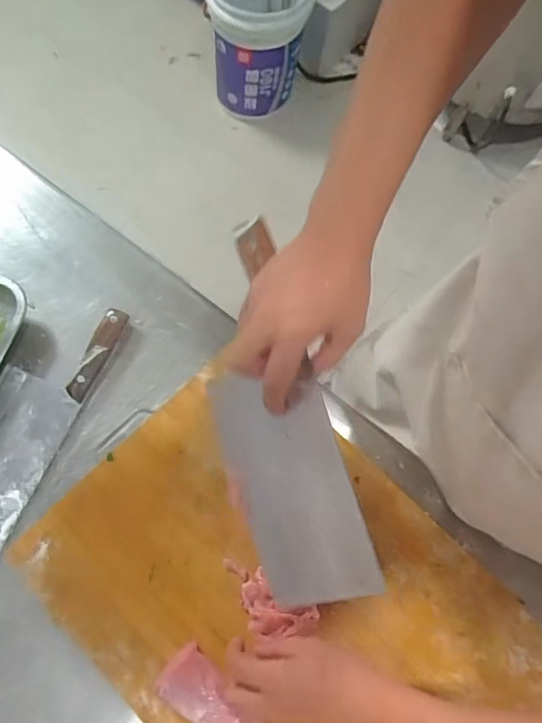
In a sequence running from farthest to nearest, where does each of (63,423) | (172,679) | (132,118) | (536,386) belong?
(132,118) > (63,423) > (172,679) > (536,386)

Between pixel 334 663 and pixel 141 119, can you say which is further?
pixel 141 119

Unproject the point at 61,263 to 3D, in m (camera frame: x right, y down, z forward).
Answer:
(-0.288, -0.131, 0.677)

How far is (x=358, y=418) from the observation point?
629mm

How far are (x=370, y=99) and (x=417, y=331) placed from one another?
0.281 meters

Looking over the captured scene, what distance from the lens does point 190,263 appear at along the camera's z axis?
1699 mm

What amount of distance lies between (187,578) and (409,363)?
35.2 cm

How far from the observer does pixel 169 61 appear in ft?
6.269

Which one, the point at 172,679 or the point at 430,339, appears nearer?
the point at 172,679

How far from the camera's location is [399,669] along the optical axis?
509 millimetres

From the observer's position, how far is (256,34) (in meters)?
1.587

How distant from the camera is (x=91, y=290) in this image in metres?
0.667

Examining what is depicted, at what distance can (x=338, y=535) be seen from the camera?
45.5 centimetres

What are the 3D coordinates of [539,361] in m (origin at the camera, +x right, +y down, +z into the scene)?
(0.167, 0.003, 0.340)

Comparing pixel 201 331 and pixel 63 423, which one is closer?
pixel 63 423

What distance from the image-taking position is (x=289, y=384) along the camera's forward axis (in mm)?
443

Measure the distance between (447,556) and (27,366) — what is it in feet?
1.819

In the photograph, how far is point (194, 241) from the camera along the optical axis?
1.721 m

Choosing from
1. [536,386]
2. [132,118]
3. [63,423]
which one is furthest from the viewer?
[132,118]

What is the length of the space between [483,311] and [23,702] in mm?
597

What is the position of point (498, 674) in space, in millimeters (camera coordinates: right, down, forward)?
(238, 332, 516)

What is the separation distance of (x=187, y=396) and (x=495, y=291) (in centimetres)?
35.1

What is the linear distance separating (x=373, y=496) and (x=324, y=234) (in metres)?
0.314
